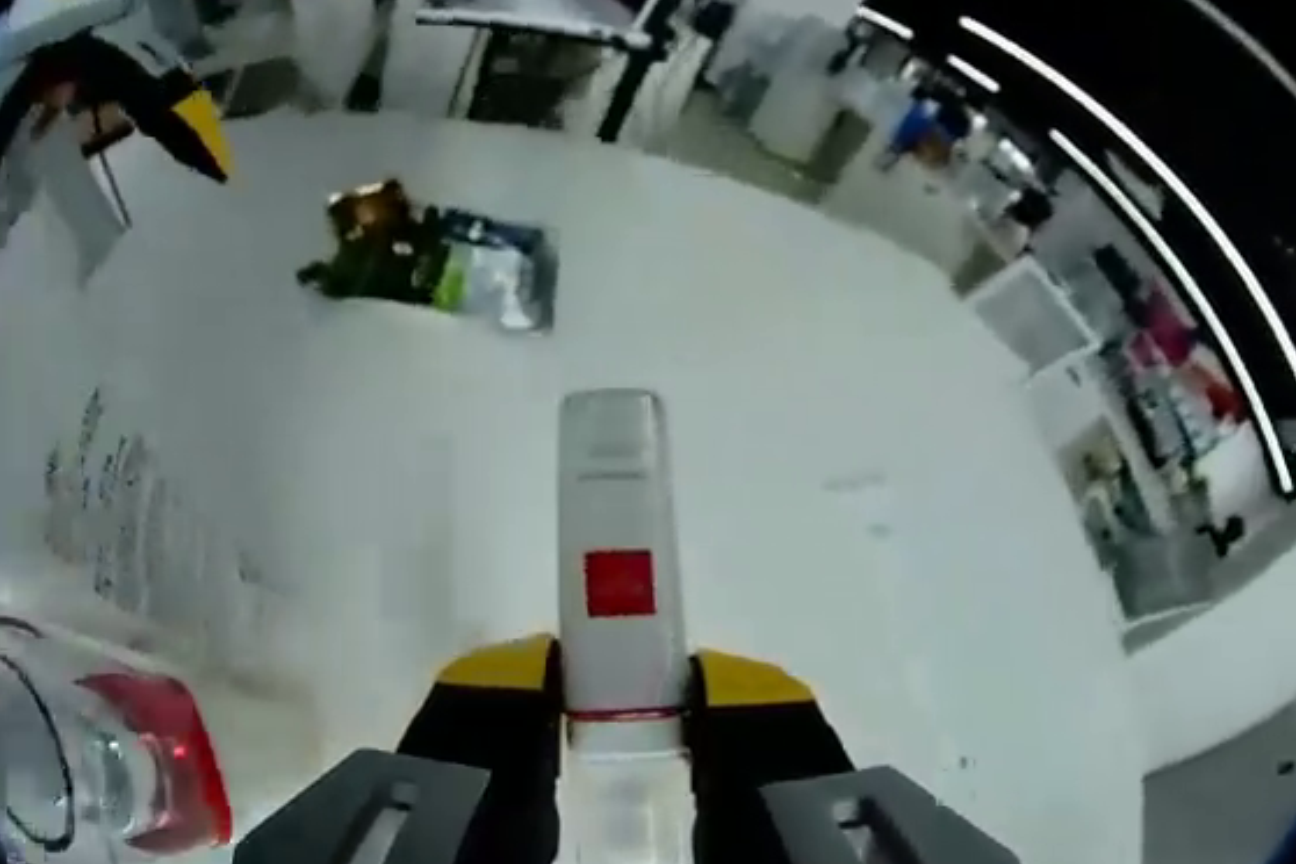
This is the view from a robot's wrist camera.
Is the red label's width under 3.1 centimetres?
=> Yes
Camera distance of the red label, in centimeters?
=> 10.4 centimetres
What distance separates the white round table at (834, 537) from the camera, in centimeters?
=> 30.8 centimetres
